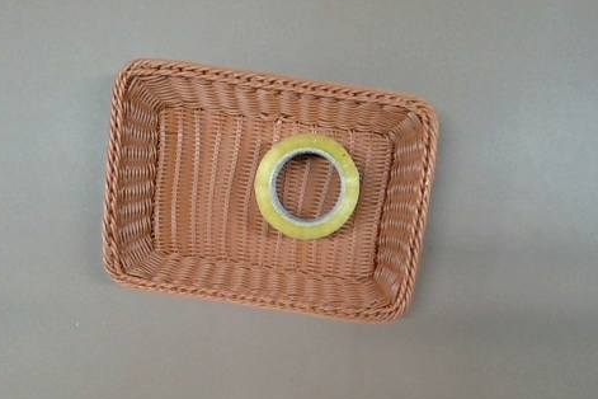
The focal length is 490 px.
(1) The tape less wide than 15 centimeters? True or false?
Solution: true
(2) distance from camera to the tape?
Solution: 56.2 centimeters
